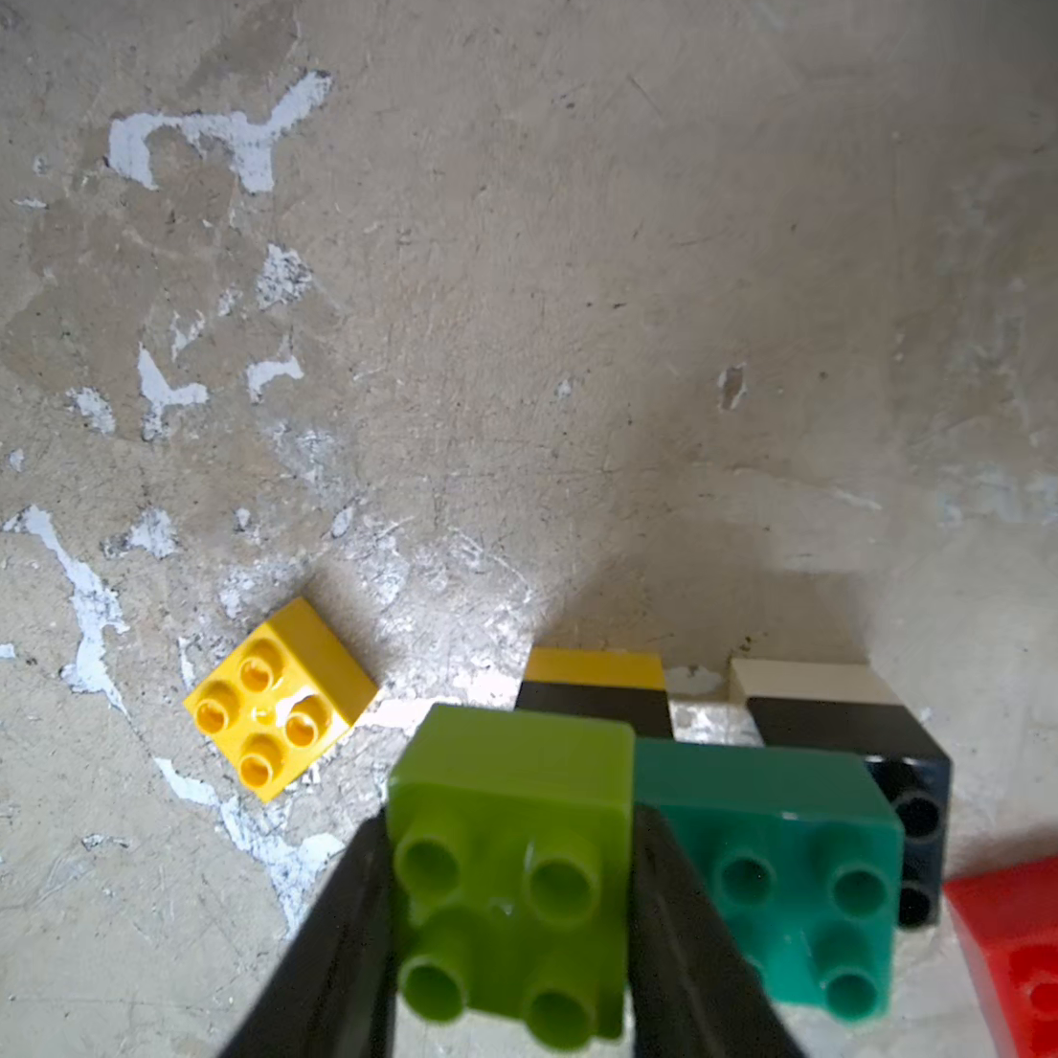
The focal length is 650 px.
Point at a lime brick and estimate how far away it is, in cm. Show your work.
Location: (510, 788)
Edges: (395, 873), (627, 881)
Size in pixels = sqrt((627 - 395)^2 + (881 - 873)^2) = 232 px
Real size: about 2.9 cm
Depth = focal length * real size / size in pixels = 650 * 2.9 / 232 = 8.1 cm
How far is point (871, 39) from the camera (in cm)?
13.4
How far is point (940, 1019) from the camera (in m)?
0.160
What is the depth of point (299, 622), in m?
0.163
